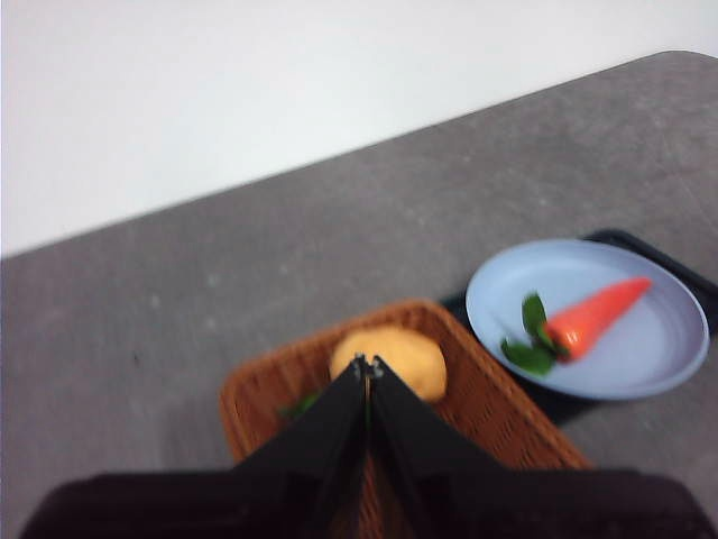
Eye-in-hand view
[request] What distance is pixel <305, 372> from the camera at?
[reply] The range from the camera to pixel <305, 372> is 426 mm.
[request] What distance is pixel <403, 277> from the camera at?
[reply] The range from the camera to pixel <403, 277> is 568 mm.
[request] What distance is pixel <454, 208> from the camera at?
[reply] The range from the camera to pixel <454, 208> is 664 mm.
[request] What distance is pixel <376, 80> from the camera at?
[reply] The range from the camera to pixel <376, 80> is 771 mm.
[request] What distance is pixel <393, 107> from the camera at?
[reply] The range from the camera to pixel <393, 107> is 811 mm.
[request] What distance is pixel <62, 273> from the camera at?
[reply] The range from the camera to pixel <62, 273> is 629 mm.
